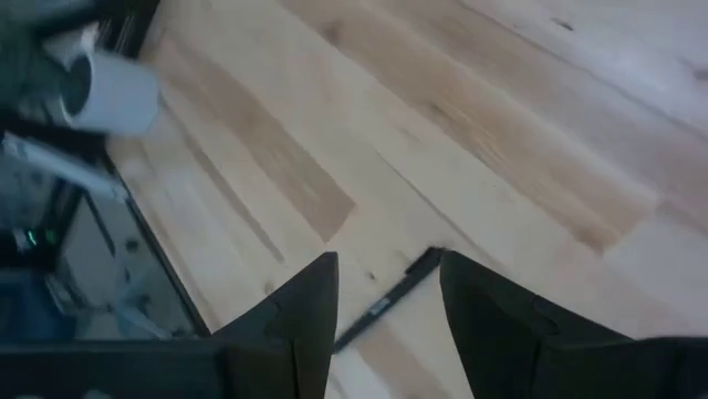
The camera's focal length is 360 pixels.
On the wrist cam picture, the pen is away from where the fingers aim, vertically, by 11.1 cm down.
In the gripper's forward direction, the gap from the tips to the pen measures 13.6 cm.
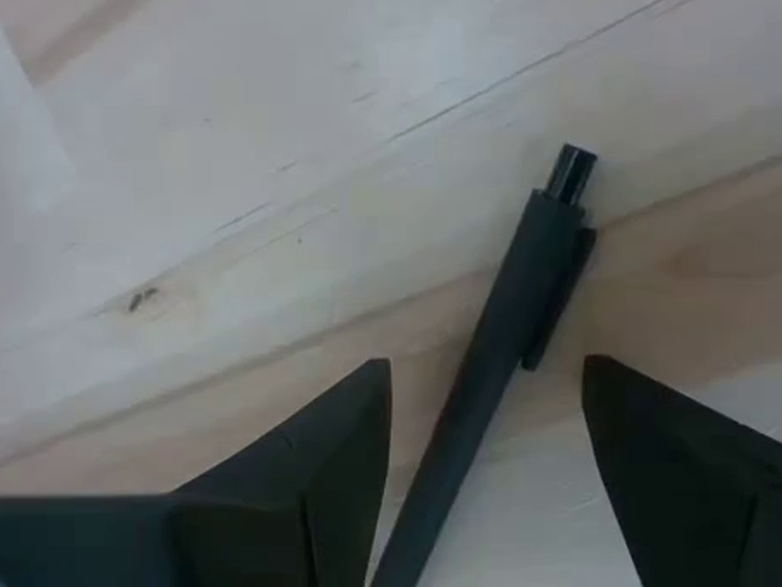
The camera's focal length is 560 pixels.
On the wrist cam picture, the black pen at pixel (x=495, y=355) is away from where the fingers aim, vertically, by 0.5 cm up.
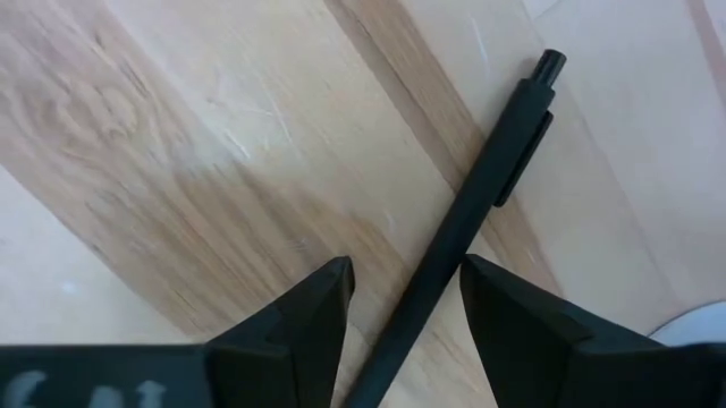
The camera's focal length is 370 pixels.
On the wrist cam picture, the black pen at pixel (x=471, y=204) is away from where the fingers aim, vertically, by 2.1 cm up.
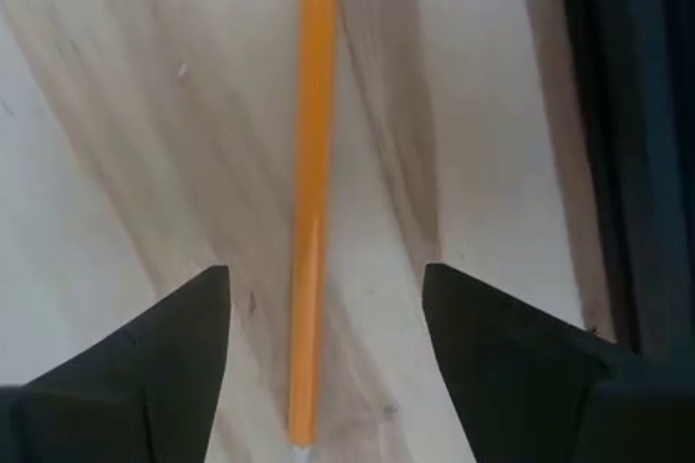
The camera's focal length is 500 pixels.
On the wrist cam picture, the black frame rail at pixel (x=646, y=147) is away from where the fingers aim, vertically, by 2.8 cm up.
